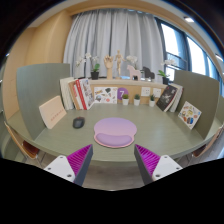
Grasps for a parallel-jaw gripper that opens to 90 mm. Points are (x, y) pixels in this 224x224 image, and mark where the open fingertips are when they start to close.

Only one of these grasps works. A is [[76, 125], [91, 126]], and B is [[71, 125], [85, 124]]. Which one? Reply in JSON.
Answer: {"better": "B", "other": "finger_hits_object"}

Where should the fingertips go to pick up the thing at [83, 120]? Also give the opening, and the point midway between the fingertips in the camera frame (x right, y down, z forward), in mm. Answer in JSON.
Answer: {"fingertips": [[72, 123], [85, 124]], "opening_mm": 85, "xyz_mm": [-197, 73, 484]}

